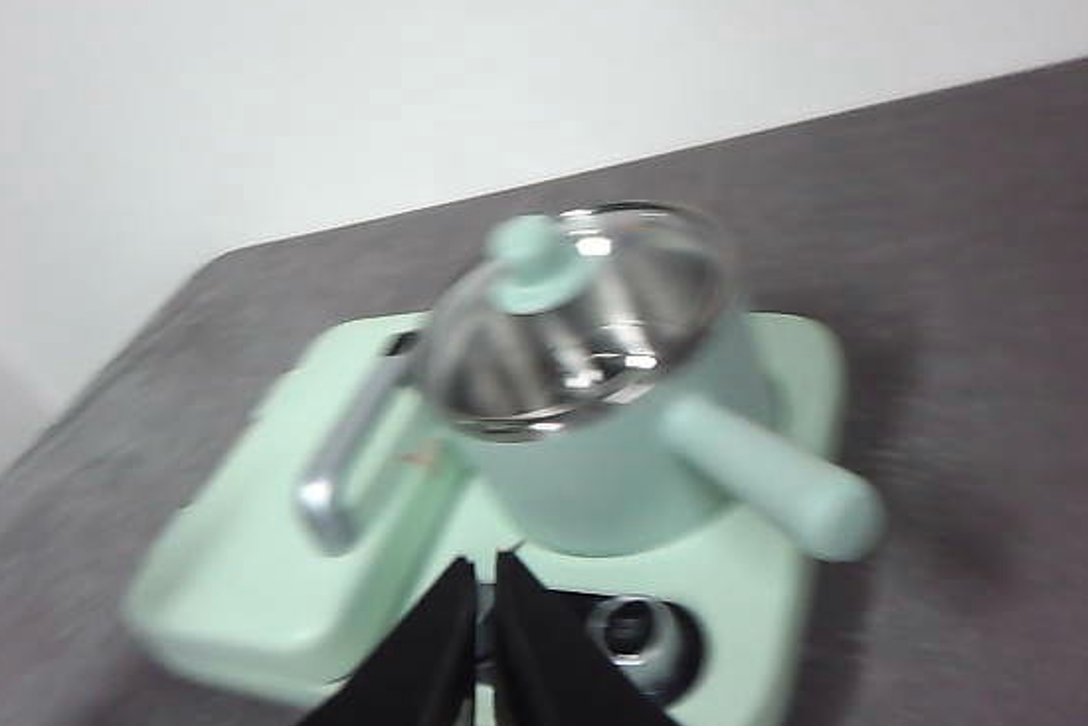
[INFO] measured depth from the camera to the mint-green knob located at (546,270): 39 cm.
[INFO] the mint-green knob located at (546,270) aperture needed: 4 cm.
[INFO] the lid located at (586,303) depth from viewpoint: 40 cm.
